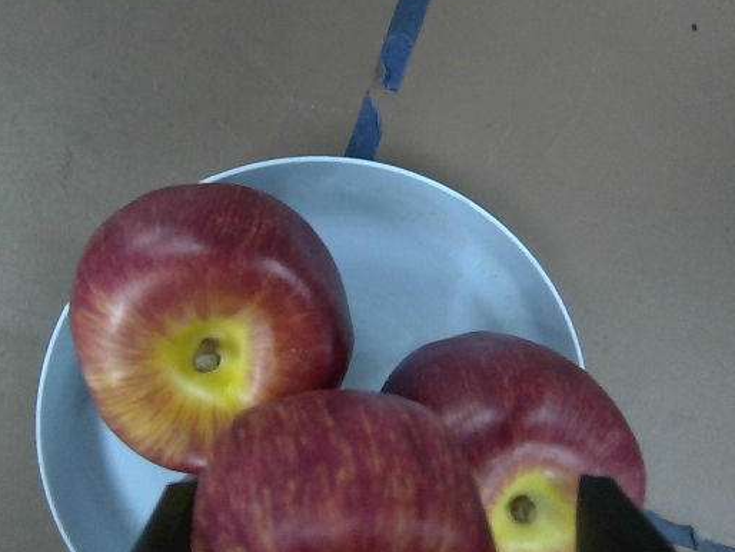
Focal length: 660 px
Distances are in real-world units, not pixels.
Distance of the spot at (346, 253) relative to the spot at (391, 180)?
Answer:
3.2 cm
Please estimate how far the spot at (648, 23) lies from the spot at (393, 375).
Answer:
14.7 cm
Tell me the distance between the camera and the spot at (718, 200).
Answer:
24.2 cm
How far is the spot at (391, 180) from me, looking through this camera?
Answer:
21.0 cm
closer to camera: the spot at (345, 411) or the spot at (476, 125)?
Answer:
the spot at (345, 411)
Checking: how far is the spot at (346, 253) from my camera right now?
Answer:
22.8 cm
How far off is the spot at (393, 375) from whoever took this picture?
Answer:
20.6 cm
What is the distance between the camera and the spot at (648, 23)?
Answer:
22.8 cm
